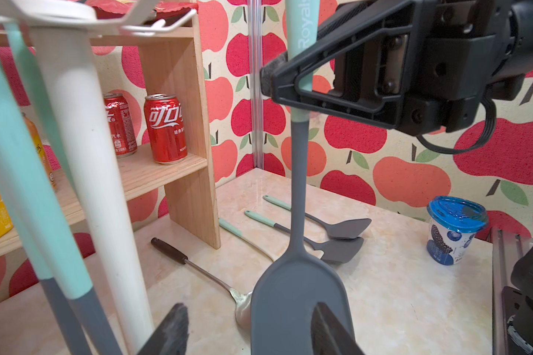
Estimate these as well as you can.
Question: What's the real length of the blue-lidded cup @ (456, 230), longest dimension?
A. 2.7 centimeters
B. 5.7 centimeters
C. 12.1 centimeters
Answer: C

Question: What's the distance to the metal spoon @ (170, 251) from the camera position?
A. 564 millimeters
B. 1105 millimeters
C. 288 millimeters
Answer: A

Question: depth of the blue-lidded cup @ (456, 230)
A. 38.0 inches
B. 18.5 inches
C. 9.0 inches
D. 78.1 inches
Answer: B

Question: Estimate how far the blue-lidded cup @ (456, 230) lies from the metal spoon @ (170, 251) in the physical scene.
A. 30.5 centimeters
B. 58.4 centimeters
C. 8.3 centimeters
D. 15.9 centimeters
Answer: B

